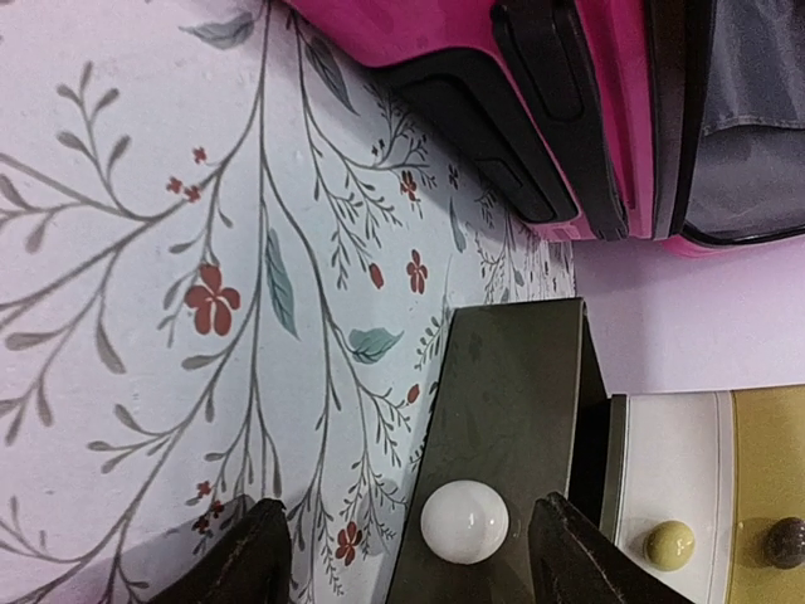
If a left-to-right scan line sweeps across the photo, does it pass the gripper before or after the yellow knob at (672, 541)?
before

To stop the yellow knob at (672, 541) from being pushed sideways into the white knob at (466, 515), which side of the yellow knob at (672, 541) should a stopper go on, left or right, as the camera sees it?
left

